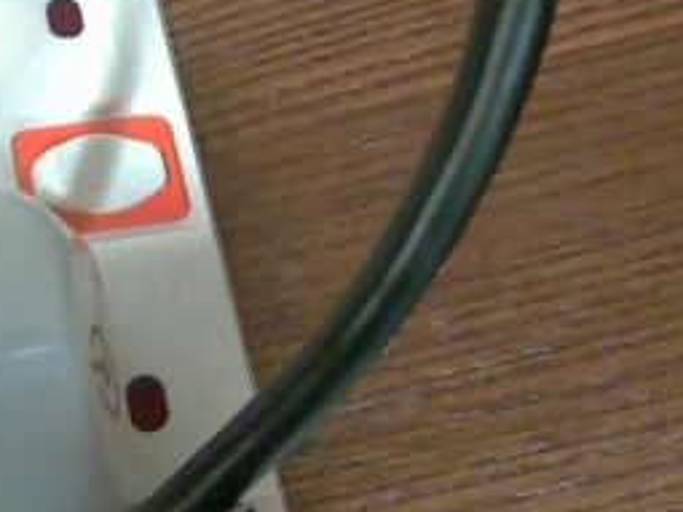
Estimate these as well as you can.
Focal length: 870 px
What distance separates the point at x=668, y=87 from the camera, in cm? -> 15.2 cm
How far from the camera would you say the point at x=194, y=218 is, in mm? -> 116 mm
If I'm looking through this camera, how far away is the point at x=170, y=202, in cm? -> 11.4 cm
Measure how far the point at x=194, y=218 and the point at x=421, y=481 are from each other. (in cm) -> 5.2 cm
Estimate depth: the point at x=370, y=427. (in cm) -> 13.4 cm
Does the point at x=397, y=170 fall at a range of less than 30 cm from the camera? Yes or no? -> Yes
